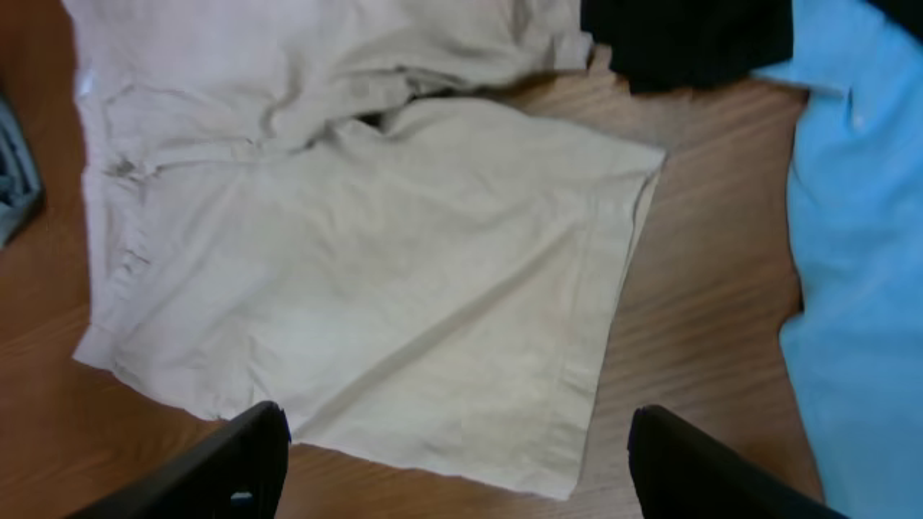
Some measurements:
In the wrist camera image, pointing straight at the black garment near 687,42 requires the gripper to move up.
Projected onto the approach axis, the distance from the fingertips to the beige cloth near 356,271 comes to 27.7 centimetres.
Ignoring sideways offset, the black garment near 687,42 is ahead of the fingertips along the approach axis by 22.6 centimetres.
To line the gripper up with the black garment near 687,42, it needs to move 13.2 centimetres right.
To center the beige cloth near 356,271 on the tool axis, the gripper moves 8.5 centimetres left and 10.1 centimetres down.
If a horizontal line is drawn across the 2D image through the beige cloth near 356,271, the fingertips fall below it.
